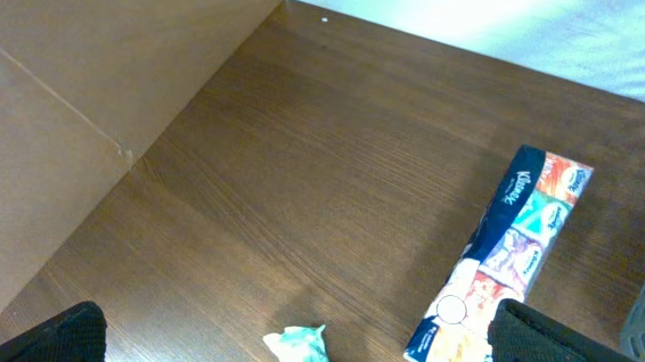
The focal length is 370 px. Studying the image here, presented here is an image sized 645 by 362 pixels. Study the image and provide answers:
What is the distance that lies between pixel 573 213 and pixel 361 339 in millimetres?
282

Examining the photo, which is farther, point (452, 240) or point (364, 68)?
point (364, 68)

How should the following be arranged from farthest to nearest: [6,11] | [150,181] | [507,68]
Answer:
1. [150,181]
2. [507,68]
3. [6,11]

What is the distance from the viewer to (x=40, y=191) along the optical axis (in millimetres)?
492

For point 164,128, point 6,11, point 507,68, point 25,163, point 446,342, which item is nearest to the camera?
point 446,342

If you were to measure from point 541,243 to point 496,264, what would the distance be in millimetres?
50

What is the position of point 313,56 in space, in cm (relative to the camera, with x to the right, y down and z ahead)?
(-1.5, -21.1, 63.1)

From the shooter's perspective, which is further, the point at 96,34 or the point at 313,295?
the point at 96,34

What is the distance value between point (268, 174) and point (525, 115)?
1.178 ft

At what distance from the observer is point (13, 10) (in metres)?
0.390

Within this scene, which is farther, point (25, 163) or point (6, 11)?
point (25, 163)

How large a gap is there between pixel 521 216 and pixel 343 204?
0.208 metres

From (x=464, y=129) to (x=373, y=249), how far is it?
0.209m

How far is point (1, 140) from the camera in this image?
430mm

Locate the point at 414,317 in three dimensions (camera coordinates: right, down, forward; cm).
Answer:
(10.1, 15.1, 40.9)

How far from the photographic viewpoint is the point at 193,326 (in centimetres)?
45.3

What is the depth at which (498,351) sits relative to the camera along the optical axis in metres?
0.078

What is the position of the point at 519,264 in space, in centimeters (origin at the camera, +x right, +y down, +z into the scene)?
(18.9, 8.1, 35.8)

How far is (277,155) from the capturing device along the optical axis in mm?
551

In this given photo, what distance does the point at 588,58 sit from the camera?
0.474 metres

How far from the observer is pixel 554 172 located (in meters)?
0.394

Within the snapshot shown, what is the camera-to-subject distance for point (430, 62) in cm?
57.5

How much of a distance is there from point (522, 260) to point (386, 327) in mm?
158
